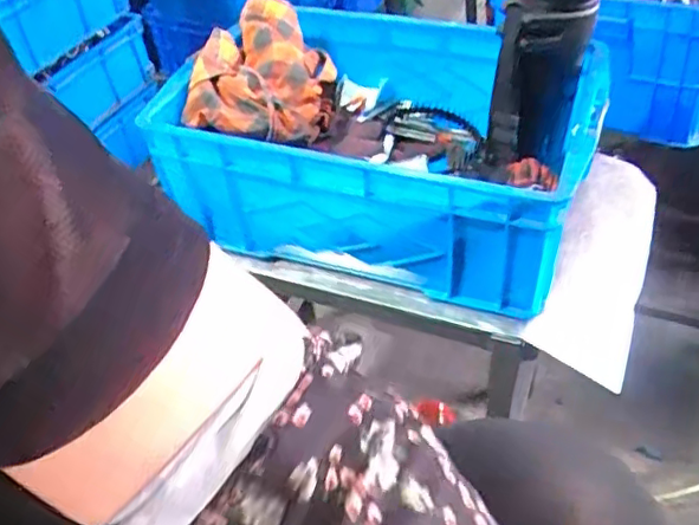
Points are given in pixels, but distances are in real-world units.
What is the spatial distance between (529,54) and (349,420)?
613mm

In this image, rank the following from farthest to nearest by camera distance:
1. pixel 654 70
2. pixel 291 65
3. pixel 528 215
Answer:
pixel 654 70 > pixel 291 65 > pixel 528 215

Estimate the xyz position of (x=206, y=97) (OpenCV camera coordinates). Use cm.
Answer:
(-15.5, -18.0, 71.8)

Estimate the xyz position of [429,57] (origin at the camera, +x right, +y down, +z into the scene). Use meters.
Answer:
(0.101, -0.257, 0.811)

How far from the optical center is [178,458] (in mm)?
174

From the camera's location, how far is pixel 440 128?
86.1 cm

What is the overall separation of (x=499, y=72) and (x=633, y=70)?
0.242m

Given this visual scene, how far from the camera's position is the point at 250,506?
173 millimetres

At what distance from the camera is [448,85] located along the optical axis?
32.80 inches

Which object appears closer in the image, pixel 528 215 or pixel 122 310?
pixel 122 310

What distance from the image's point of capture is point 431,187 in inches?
23.16

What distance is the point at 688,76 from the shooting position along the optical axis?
0.898 meters

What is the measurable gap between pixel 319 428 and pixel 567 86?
0.669 meters

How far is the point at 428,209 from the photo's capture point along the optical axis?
61.5 centimetres

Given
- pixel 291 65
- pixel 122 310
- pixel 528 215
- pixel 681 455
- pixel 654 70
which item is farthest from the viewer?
pixel 681 455

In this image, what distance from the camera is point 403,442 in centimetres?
19.1

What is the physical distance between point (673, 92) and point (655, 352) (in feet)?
2.148

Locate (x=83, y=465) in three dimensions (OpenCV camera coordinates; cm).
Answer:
(-6.7, 5.1, 17.3)

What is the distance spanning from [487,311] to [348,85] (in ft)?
1.276

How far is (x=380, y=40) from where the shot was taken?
814 mm

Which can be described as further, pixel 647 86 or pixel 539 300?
pixel 647 86

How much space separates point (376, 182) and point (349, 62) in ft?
1.115

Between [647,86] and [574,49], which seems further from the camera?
[647,86]
